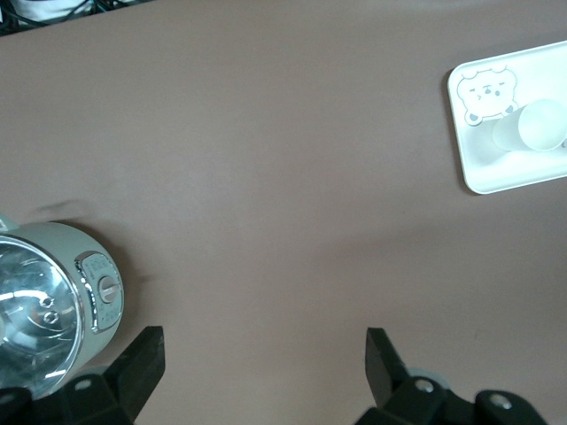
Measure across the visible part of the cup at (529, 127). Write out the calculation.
True size ≈ 6.9 cm
Edges: (529, 104), (529, 150)
Size in pixels = 150 - 104 = 46 px
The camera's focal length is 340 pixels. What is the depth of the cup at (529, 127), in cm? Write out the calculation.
Distance from the camera = focal length * true size / size in pixels = 340 * 6.9 / 46 = 51.0 cm
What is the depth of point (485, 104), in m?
0.577
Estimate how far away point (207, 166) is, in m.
0.581
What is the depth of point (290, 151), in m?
0.581
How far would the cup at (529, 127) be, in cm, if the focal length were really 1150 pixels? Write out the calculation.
Distance from the camera = focal length * true size / size in pixels = 1150 * 6.9 / 46 = 172.5 cm
